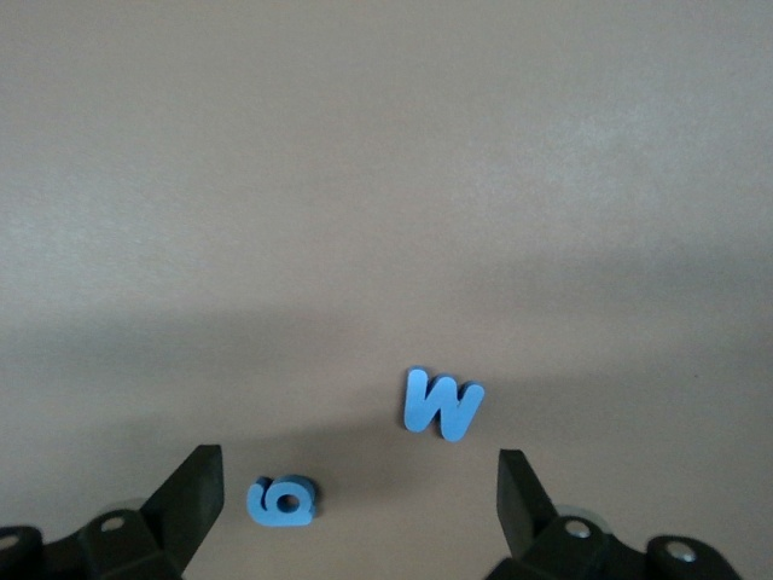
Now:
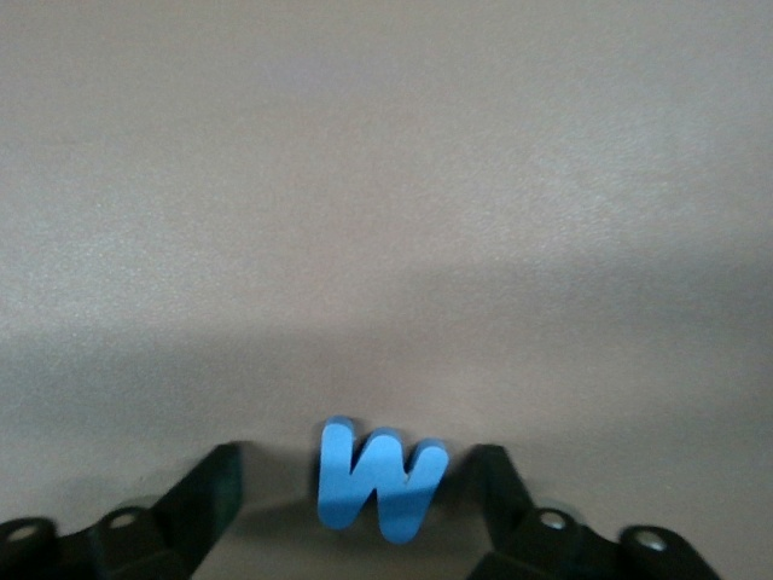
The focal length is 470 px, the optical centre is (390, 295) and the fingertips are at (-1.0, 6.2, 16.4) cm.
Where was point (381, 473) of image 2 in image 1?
[443, 400]
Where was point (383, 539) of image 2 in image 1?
[443, 439]
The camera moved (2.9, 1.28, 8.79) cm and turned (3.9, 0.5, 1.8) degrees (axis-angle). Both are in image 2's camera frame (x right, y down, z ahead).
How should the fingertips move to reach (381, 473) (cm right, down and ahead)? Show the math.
In image 1: (443, 400)
Lens distortion: small
Corrected for the turn = (443, 400) rotated by (-3.9, -0.5, -1.8) degrees = (444, 432)
Disparity in x = 444 − 381 = 63 px
Pixels from centre = 444 − 390 = 54 px
Depth = (focal length × move right − pixels from centre × move ahead) / disparity = (470 × 2.9 − 54 × 8.79) / 63 = (1363 − 474.66) / 63 = 888.34 / 63 = 14.1 cm
Right of the camera = (x − centre x) × depth / focal length = (381 − 390) × 14.1 / 470 = -0.3 cm
Down from the camera = (y − centre y) × depth / focal length = (473 − 295) × 14.1 / 470 = 5.3 cm
From the fingertips = (right, down, depth) − fingertips = (-0.3, 5.3, 14.1) − (-1.0, 6.2, 16.4) = (0.7, -0.9, -2.3) cm
If I closed now, would that point be between the fingertips? maybe
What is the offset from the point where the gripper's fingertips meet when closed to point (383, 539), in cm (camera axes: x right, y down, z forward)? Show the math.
In image 1: (443, 439)
Lens distortion: small
Corrected for the turn = (443, 439) rotated by (-3.9, -0.5, -1.8) degrees = (445, 473)
Disparity in y = 473 − 539 = -66 px
Pixels from centre = 473 − 295 = 178 px
Depth = (focal length × move down − pixels from centre × move ahead) / disparity = (470 × 1.28 − 178 × 8.79) / (-66) = (601.6 − 1564.62) / (-66) = -963.02 / (-66) = 14.6 cm
Right of the camera = (x − centre x) × depth / focal length = (383 − 390) × 14.6 / 470 = -0.2 cm
Down from the camera = (y − centre y) × depth / focal length = (539 − 295) × 14.6 / 470 = 7.6 cm
From the fingertips = (right, down, depth) − fingertips = (-0.2, 7.6, 14.6) − (-1.0, 6.2, 16.4) = (0.8, 1.4, -1.8) cm
If I closed now, would that point be between the fingertips? maybe
